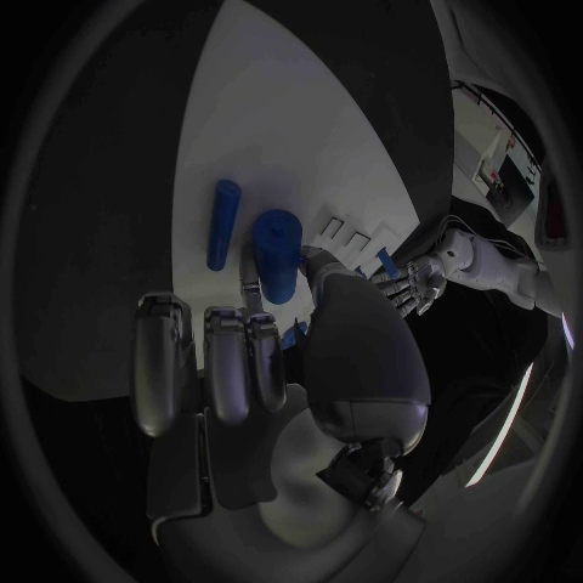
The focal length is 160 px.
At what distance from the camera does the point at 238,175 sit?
0.076 m

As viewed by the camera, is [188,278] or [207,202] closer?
[207,202]

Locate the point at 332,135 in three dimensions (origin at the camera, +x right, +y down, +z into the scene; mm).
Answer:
(27, -73, 77)

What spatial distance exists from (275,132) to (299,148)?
1.7cm

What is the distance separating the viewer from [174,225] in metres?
0.080

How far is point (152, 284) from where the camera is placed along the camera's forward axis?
10.5 cm

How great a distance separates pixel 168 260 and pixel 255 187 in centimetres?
7.3

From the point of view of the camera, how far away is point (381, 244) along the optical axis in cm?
22.1

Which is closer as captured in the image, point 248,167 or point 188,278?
point 248,167

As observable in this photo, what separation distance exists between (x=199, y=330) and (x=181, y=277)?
85mm

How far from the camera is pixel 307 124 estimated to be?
6.8cm

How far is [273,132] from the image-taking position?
2.60 inches

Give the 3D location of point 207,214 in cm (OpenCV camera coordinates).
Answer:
(-4.6, -3.6, 8.4)

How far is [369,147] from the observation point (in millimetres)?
91

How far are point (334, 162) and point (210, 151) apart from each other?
0.247ft

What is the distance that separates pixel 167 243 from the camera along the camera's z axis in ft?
0.284

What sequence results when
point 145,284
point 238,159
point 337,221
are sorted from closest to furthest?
point 238,159 → point 145,284 → point 337,221

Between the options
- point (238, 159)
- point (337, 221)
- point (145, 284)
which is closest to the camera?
point (238, 159)

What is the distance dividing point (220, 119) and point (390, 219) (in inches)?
8.14

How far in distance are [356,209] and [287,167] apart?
0.278ft

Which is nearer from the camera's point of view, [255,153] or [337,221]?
[255,153]

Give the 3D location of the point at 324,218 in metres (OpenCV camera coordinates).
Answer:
(0.032, -0.049, 0.130)

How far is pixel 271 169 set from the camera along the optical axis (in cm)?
8.1
